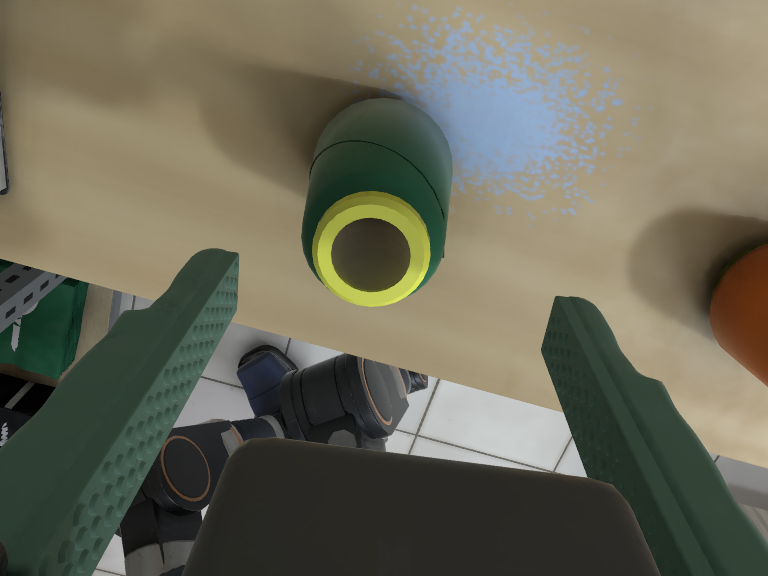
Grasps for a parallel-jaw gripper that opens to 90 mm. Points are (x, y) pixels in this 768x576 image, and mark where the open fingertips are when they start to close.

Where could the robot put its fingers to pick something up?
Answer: [[279, 187], [478, 225]]

